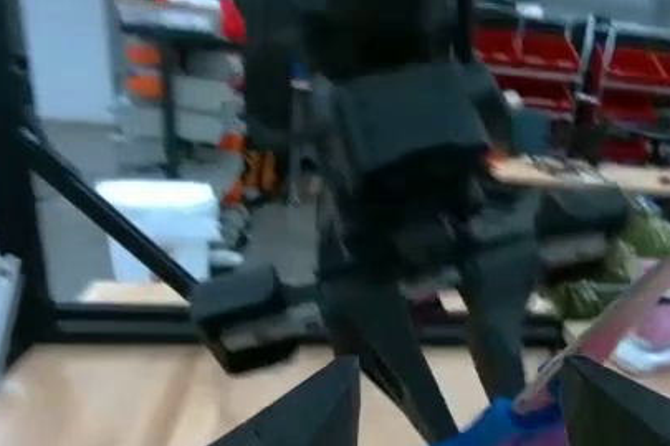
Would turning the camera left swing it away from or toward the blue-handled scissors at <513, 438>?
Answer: away from
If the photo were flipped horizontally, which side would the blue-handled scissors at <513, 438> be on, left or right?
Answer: left
